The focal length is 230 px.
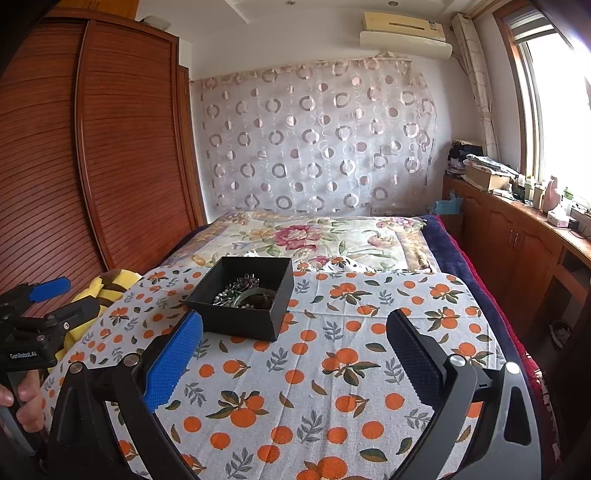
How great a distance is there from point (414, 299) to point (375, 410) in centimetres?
19.8

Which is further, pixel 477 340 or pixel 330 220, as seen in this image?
pixel 330 220

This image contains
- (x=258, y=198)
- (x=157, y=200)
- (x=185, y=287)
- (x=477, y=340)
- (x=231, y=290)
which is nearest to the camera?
(x=477, y=340)

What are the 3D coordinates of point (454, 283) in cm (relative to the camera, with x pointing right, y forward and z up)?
(28.9, 33.4, -6.3)

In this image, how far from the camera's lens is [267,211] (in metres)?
2.301

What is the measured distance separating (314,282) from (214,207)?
2251 millimetres

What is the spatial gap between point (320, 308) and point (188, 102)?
8.164ft

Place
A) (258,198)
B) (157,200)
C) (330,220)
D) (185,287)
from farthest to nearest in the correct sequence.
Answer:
(258,198), (330,220), (157,200), (185,287)

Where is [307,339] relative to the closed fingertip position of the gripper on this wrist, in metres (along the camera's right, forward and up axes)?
(0.016, 0.150, -0.081)

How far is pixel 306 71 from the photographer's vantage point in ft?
5.299

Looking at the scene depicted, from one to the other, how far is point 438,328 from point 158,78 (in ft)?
5.211

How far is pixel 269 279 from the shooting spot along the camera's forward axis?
1.238ft

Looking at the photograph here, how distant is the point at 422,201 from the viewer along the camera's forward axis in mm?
1921

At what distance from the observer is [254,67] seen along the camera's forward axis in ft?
5.477

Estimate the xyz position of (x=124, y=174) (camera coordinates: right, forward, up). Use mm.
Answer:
(-798, 806, 349)

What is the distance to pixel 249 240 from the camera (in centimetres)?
125.5

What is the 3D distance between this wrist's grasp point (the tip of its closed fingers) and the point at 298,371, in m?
0.150

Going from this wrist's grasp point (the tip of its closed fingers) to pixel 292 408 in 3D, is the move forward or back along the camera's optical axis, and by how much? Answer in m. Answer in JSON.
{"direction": "forward", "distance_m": 0.064}

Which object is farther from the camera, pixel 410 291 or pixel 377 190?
pixel 377 190

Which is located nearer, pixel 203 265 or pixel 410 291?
pixel 410 291

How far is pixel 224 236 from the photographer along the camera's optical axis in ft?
4.072

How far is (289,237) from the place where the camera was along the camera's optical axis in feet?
4.079

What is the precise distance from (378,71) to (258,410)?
2332mm

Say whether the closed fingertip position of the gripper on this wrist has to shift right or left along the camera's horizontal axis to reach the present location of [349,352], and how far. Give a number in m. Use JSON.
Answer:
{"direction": "right", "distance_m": 0.067}

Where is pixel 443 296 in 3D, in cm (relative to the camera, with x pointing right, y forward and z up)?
(24.5, 31.0, -7.8)

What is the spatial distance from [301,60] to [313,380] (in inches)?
92.50

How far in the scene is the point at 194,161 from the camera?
6.933ft
